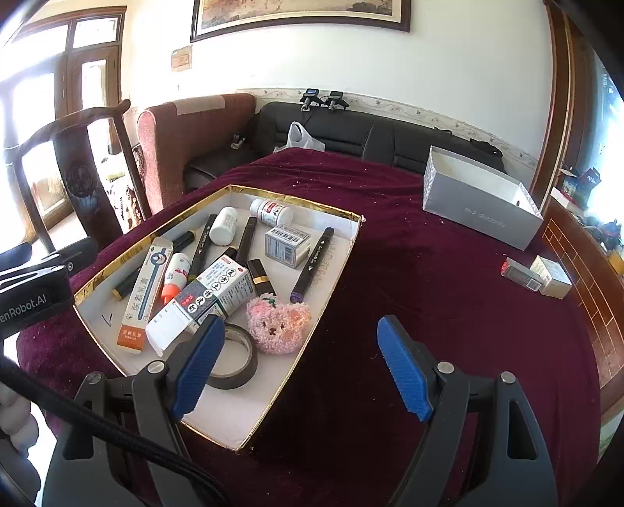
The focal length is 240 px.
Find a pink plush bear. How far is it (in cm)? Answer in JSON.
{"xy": [276, 324], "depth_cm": 19.1}
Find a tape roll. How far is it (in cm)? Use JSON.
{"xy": [239, 377], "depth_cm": 16.5}
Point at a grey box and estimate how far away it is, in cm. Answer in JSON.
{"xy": [464, 190], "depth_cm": 37.4}
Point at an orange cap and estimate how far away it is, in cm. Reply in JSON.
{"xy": [170, 291], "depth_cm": 21.7}
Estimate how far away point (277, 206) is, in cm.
33.9
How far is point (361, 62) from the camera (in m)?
1.212
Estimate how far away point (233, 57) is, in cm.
143.0
